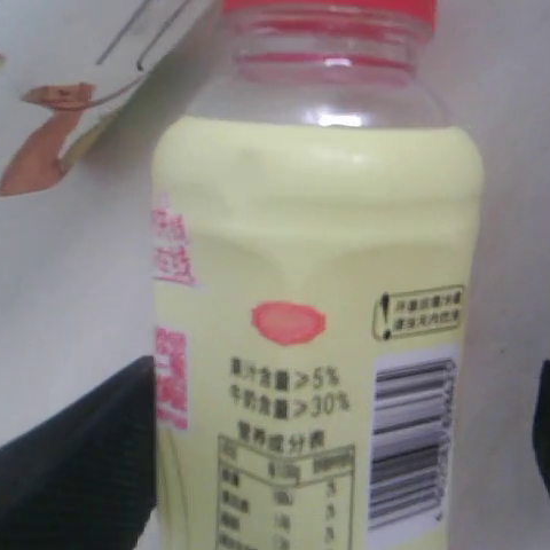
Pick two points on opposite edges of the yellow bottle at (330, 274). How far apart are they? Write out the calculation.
Physical size: about 5.6 cm
Edges: (155, 274), (469, 274)
Apparent size = 469 - 155 = 314 px
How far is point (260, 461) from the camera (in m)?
0.095
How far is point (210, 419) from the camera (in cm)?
9.8
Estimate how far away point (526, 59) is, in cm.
13.0
